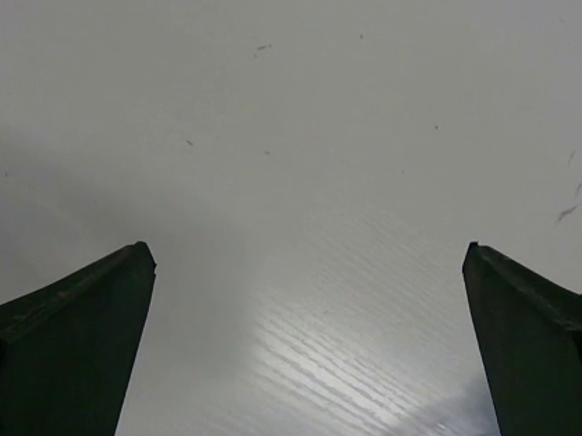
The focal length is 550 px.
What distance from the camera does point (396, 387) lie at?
311 millimetres

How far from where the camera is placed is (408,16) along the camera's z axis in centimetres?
34.5

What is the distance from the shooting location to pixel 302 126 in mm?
318

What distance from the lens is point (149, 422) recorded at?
278mm

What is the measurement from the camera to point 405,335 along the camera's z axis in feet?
1.038

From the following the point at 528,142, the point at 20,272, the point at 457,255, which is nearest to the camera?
the point at 20,272

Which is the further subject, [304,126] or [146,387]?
[304,126]

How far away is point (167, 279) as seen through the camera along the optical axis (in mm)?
289

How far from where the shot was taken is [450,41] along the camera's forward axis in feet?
1.149

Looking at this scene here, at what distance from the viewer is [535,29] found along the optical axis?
36.9 centimetres

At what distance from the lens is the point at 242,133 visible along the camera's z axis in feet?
1.012

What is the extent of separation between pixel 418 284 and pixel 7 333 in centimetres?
26.2

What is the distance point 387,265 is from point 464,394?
0.293 ft

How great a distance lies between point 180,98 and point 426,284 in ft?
0.585

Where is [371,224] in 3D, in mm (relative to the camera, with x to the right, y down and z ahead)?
(47, 4, 320)

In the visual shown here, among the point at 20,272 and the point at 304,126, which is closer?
the point at 20,272

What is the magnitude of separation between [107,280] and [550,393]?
0.306ft

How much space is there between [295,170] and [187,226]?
0.224 ft

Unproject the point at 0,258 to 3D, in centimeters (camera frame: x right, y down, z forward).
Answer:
(-13.8, 1.9, 27.1)

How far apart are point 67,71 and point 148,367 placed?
158 mm

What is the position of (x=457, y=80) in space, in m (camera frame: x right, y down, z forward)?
(0.109, -0.091, 0.348)

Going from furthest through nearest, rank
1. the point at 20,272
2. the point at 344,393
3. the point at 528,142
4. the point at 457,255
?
the point at 528,142 → the point at 457,255 → the point at 344,393 → the point at 20,272

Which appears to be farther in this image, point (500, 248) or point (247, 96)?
point (500, 248)
